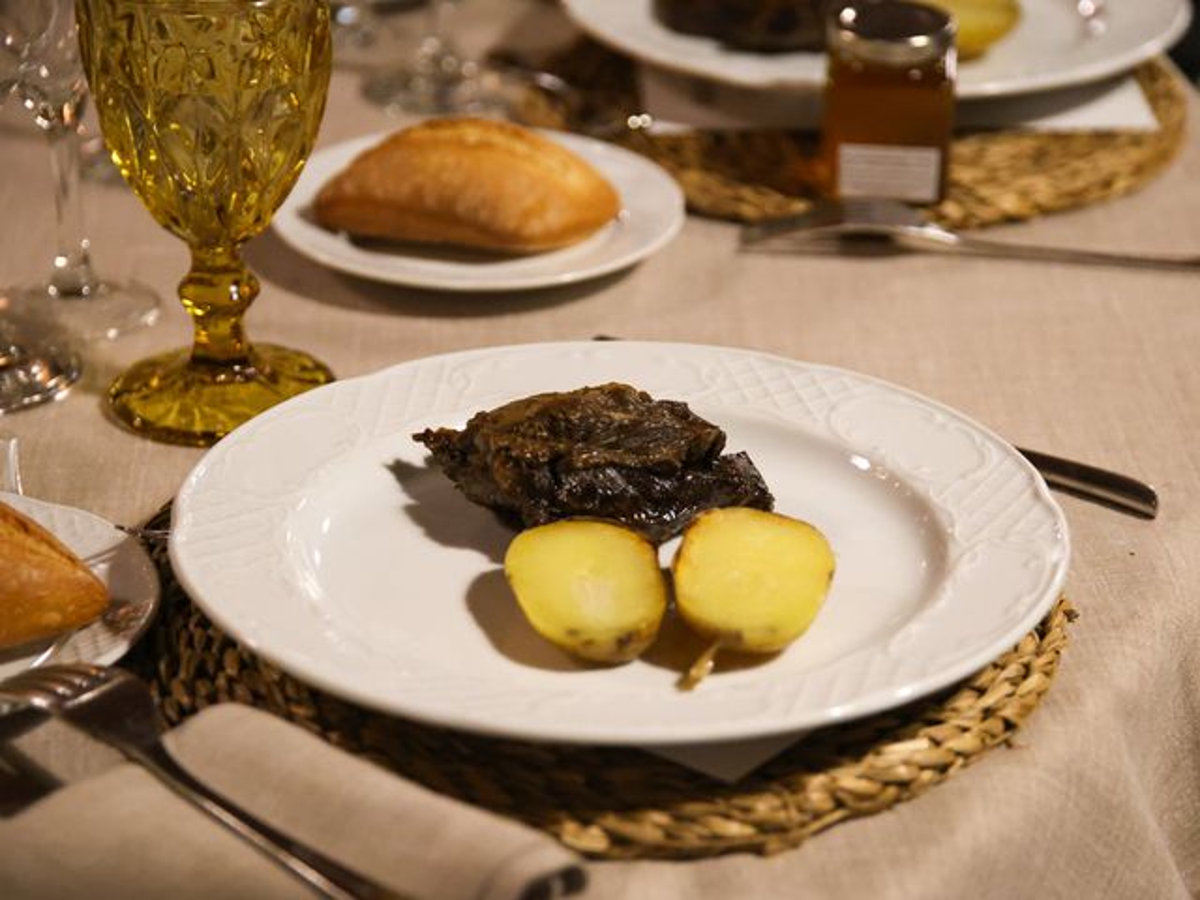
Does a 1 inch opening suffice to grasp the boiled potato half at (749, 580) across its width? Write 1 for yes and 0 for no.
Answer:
0
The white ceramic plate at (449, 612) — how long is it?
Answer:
12.0 inches or so.
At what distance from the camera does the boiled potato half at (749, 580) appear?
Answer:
Around 33.3 inches.
